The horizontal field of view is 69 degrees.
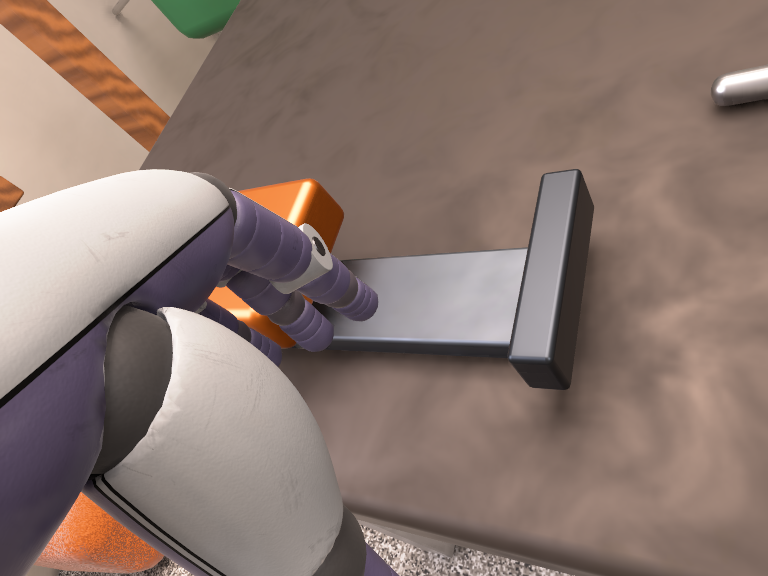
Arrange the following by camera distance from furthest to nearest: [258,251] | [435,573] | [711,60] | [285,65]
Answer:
[435,573] → [285,65] → [711,60] → [258,251]

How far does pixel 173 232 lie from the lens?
0.098 m

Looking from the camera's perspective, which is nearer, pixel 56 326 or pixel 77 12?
pixel 56 326

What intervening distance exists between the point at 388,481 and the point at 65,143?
1779 millimetres

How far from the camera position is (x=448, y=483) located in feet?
0.896

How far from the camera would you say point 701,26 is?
0.344 metres

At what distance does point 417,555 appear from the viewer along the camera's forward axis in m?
1.132

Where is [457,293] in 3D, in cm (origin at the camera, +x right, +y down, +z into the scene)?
(4.1, 0.3, 30.8)

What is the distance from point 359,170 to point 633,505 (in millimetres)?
310

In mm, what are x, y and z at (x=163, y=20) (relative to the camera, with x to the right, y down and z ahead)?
(-780, -946, 1975)

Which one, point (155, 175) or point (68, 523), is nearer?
point (155, 175)

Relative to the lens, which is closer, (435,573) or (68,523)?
(435,573)

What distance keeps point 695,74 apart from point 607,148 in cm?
6.5

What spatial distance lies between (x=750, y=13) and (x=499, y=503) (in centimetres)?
31.7

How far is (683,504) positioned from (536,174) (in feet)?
0.669

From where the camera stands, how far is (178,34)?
2025mm

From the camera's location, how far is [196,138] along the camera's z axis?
64.0 centimetres

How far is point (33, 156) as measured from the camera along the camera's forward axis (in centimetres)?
161.0

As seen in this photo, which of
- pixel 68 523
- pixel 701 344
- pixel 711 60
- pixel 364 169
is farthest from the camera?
pixel 68 523

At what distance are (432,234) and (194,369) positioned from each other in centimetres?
29.8

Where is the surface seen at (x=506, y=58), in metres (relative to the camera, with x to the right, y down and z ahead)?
(0.093, -0.175, 0.426)

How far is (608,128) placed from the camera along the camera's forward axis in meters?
0.339

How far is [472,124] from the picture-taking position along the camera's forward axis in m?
0.406
